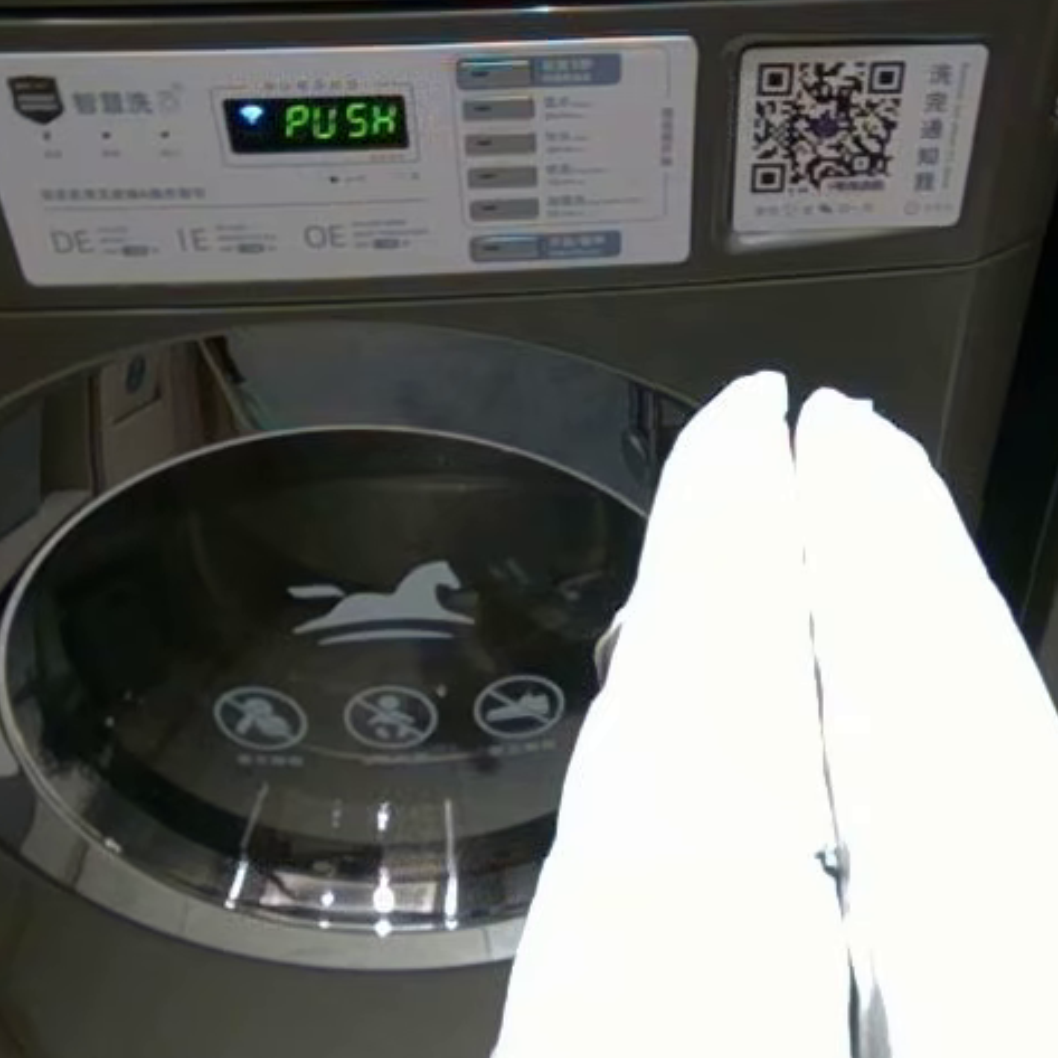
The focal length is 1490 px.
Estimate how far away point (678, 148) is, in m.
0.602
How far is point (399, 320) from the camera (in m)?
0.650
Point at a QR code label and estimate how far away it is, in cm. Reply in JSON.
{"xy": [860, 112], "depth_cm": 60.3}
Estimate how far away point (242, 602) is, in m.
0.796
